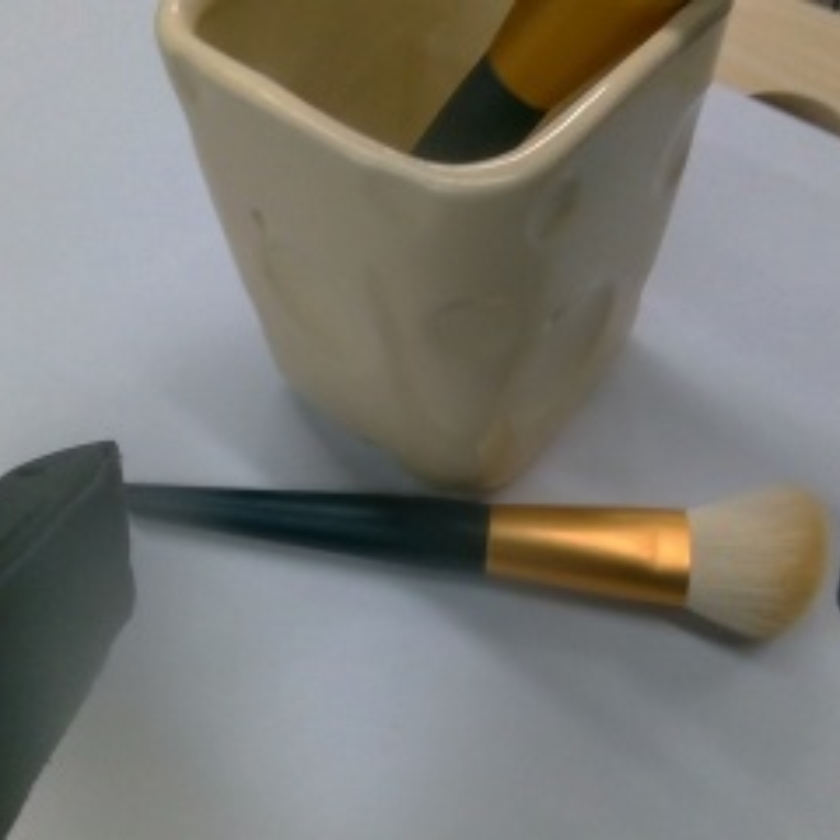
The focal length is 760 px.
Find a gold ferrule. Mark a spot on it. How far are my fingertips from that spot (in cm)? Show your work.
Where the fingertips would meet: at (474, 463), depth ≈ 11.2 cm
Gold ferrule: at (610, 551), depth ≈ 17.5 cm
Forward = object depth - fingertip depth = 17.5 - 11.2 = 6.3 cm
Right of the fingertips ≈ 3.6 cm
Down from the fingertips ≈ 2.4 cm
Total distance = √(forward² + right² + down²) = √(6.3² + 3.6² + 2.4²) = 7.6 cm
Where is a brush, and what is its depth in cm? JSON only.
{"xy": [722, 558], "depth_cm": 16.9}
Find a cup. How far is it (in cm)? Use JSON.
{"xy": [446, 278], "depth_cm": 12.2}
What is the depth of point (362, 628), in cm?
18.4
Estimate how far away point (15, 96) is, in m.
0.296
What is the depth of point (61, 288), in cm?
24.4
